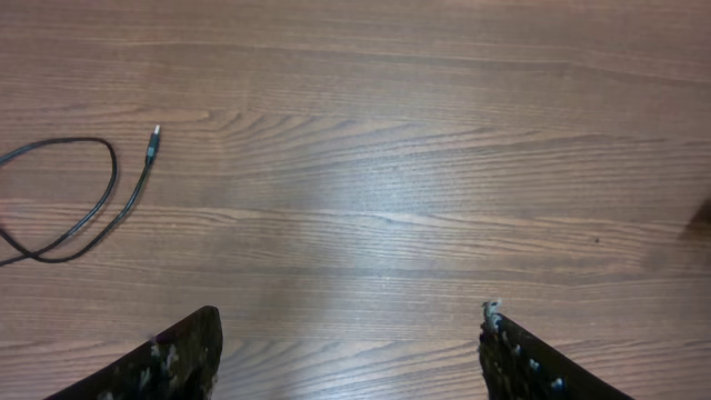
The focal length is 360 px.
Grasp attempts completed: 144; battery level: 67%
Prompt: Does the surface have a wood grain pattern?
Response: Yes, it does.

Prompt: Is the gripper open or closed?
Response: The gripper is open, with a wide gap between its two fingers.

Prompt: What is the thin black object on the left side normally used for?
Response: It is a cable, normally used to connect devices so they can carry power or signals.

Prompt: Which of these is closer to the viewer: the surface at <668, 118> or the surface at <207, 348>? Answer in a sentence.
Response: That would be the surface at <207, 348>.

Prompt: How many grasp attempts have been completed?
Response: 144 grasp attempts have been completed.

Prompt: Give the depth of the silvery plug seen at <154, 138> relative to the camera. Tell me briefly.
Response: 44.1 cm from the camera.

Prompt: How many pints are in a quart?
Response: Two pints.

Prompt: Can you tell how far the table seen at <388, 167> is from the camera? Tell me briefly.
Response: Estimated at 47.4 cm.

